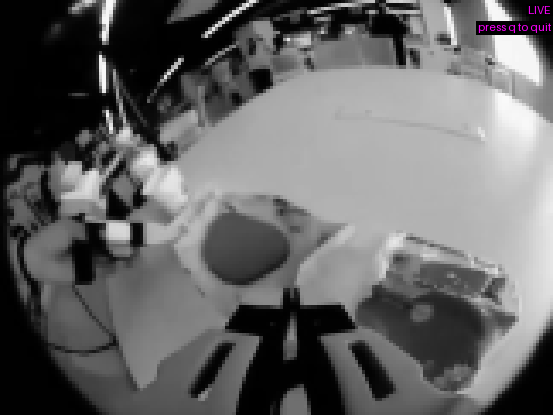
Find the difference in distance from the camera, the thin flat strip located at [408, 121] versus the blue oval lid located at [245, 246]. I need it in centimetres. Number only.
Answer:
5.9
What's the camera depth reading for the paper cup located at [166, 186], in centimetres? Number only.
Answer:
19.9
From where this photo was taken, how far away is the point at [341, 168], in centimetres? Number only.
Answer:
21.4
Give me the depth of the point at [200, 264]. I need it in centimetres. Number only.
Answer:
17.8
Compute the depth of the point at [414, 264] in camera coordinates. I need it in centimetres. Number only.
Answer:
11.0
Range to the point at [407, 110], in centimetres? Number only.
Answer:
25.8
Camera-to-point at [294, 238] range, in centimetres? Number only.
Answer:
16.7
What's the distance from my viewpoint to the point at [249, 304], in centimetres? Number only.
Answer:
7.7
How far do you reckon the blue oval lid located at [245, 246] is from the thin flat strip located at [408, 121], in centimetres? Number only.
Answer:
30.9
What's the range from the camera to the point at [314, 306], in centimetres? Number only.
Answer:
7.6
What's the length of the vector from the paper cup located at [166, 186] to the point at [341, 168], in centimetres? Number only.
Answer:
22.3
